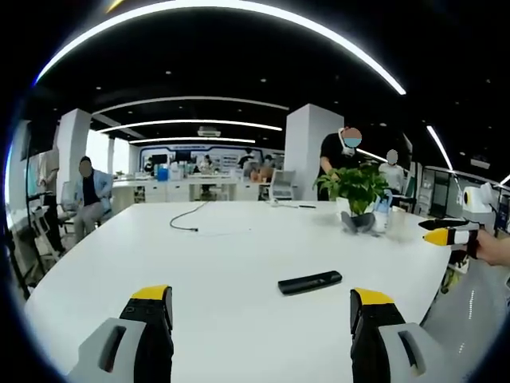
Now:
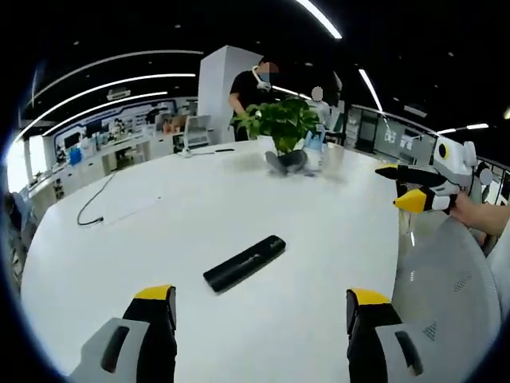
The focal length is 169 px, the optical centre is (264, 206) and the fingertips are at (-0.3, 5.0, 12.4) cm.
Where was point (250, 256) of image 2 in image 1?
[315, 279]
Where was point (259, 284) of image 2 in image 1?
[317, 298]
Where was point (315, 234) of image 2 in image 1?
[367, 276]
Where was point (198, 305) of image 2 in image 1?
[268, 301]
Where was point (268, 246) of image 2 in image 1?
[329, 276]
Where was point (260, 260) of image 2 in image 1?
[322, 283]
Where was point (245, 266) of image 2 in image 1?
[311, 284]
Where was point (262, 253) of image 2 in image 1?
[325, 279]
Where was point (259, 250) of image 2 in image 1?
[323, 277]
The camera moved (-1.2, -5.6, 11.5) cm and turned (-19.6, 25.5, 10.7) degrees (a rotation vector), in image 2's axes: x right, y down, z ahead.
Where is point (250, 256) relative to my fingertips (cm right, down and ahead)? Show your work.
In image 1: (315, 279)
Lens distortion: too large to triangulate
Depth ≈ 26.2 cm
Right of the camera ≈ -2.3 cm
Down from the camera ≈ 7.9 cm
From the fingertips = (right, down, depth) − fingertips = (-2.3, 7.9, 26.2) − (-0.3, 5.0, 12.4) = (-2.0, 2.9, 13.8) cm
Would the fingertips close on that exact spot? no
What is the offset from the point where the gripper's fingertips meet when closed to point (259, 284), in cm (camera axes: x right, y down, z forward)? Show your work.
In image 1: (317, 298)
Lens distortion: too large to triangulate
Depth ≈ 23.1 cm
Right of the camera ≈ -0.8 cm
Down from the camera ≈ 11.4 cm
From the fingertips = (right, down, depth) − fingertips = (-0.8, 11.4, 23.1) − (-0.3, 5.0, 12.4) = (-0.5, 6.4, 10.7) cm
Would the fingertips close on that exact spot? no
